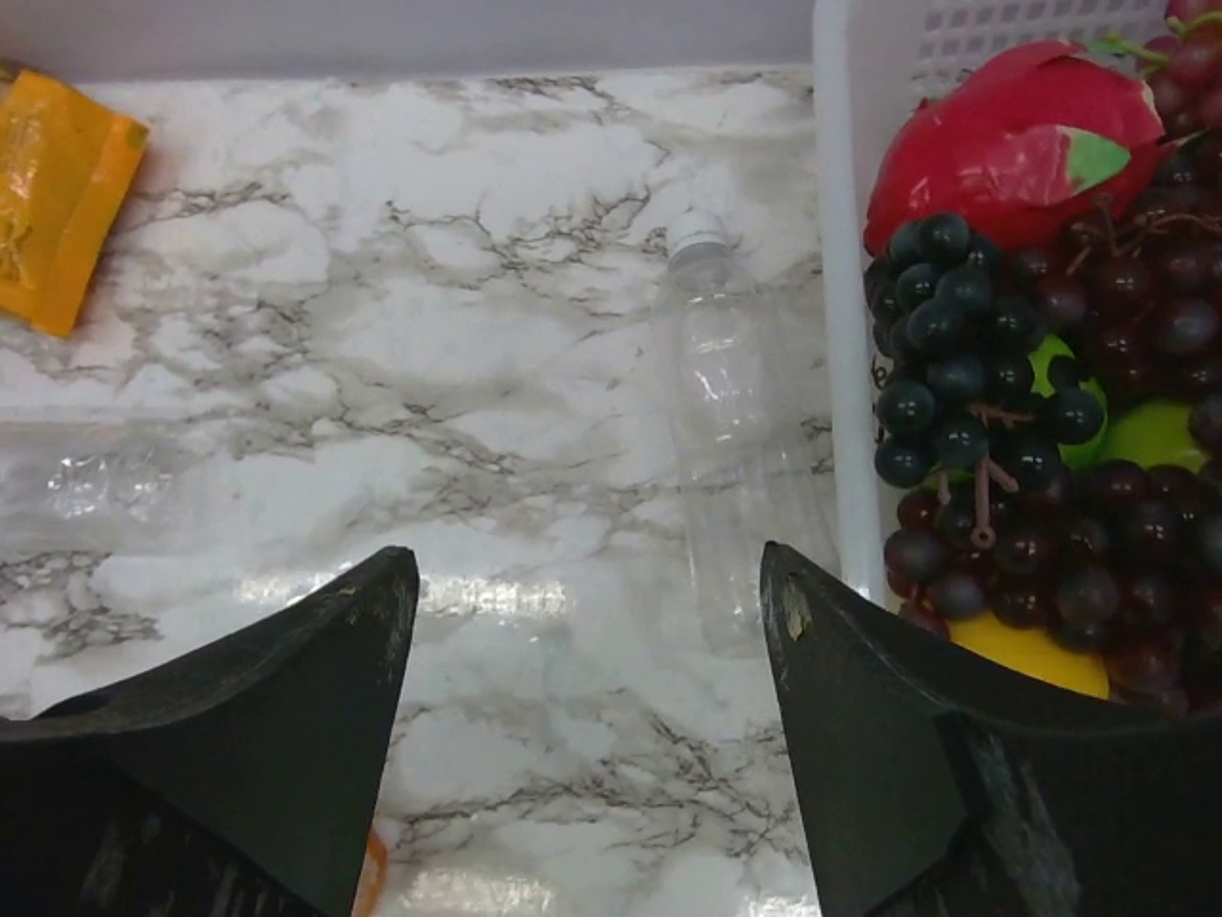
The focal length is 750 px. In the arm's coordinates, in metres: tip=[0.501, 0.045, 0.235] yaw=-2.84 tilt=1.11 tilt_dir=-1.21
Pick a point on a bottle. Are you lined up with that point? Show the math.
Bottle: pixel (745, 463)
Spot straight below the gripper: (659, 607)
Gap right in the picture ≈ 0.044 m
Gap up in the picture ≈ 0.068 m
Picture right, in the arm's axes = (cos(yaw), sin(yaw)) = (cos(-2.84), sin(-2.84)) = (-0.955, -0.297)
Picture up, in the arm's axes = (-sin(yaw), cos(yaw)) = (0.297, -0.955)
Move = gap right · picture right + gap up · picture up = 0.044 · (-0.955, -0.297) + 0.068 · (0.297, -0.955) = (-0.022, -0.078) m
Target = tip + move = (0.501, 0.045) + (-0.022, -0.078) = (0.479, -0.033) m
Distance to move = √((-0.022)² + (-0.078)²) = 0.081 m
Lined up (within 0.02 m)? 0.081 ≥ 0.02, so no
